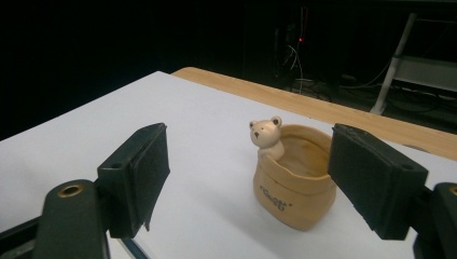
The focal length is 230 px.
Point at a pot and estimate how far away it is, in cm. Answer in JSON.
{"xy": [293, 183], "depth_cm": 19.4}
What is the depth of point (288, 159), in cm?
26.7
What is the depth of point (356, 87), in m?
1.816
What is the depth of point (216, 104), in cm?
44.6
